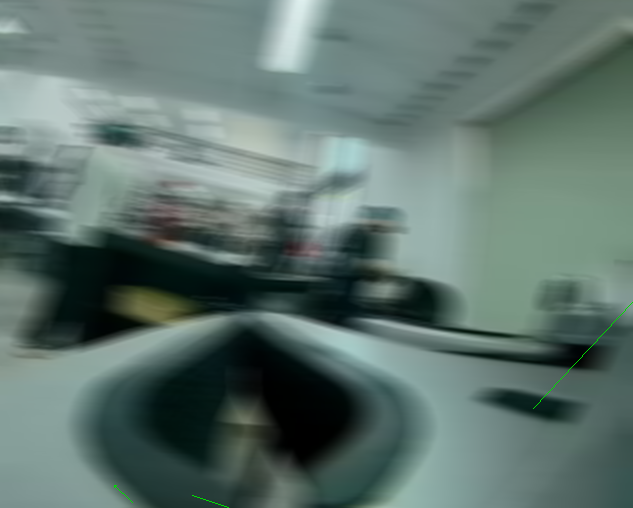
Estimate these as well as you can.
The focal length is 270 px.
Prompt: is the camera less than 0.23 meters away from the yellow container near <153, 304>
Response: no

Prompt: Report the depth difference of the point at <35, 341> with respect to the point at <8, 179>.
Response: -0.83 meters

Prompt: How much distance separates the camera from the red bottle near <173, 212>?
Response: 0.58 meters

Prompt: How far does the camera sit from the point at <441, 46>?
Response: 1.90 meters

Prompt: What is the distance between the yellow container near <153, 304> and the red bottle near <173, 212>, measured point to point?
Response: 0.22 meters

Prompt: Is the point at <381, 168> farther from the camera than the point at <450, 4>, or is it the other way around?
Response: the point at <381, 168>

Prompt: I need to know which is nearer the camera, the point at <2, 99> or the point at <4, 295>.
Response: the point at <4, 295>

